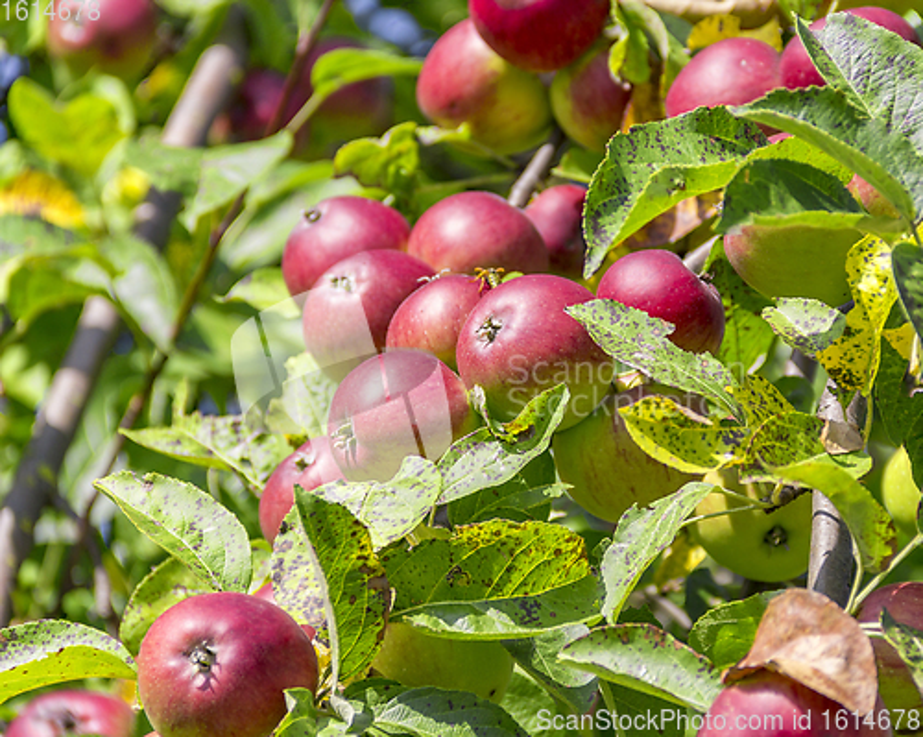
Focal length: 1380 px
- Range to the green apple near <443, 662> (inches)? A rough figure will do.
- 22 inches
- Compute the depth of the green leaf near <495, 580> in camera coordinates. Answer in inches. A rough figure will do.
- 21 inches
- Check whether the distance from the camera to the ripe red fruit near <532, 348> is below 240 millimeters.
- no
